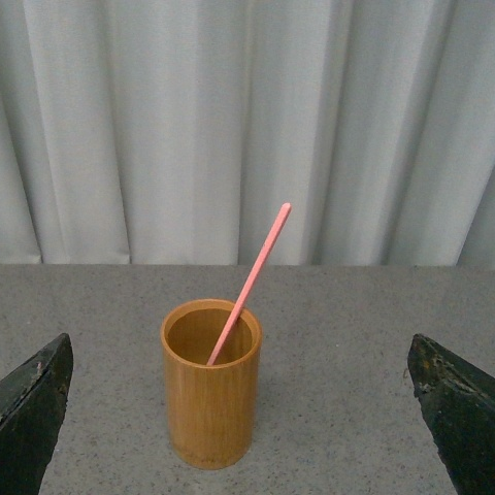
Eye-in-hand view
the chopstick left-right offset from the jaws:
right by 3.4cm
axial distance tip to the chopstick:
20.4cm
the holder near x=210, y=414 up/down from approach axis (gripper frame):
down by 19.8cm
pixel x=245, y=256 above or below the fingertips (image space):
above
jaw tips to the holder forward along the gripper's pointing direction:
13.7cm
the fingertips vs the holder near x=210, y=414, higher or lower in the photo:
higher
